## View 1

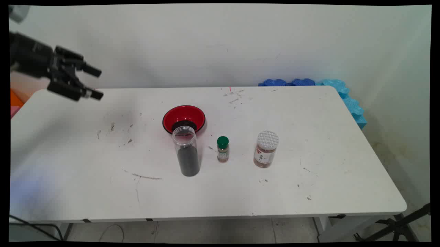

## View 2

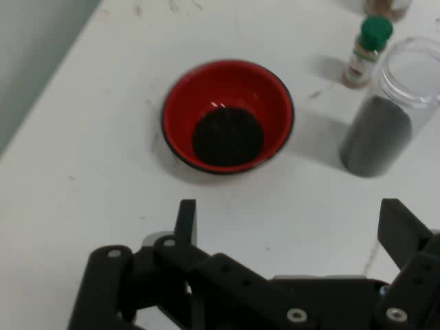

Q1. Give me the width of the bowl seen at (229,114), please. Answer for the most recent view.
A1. Somewhere near 151 millimetres.

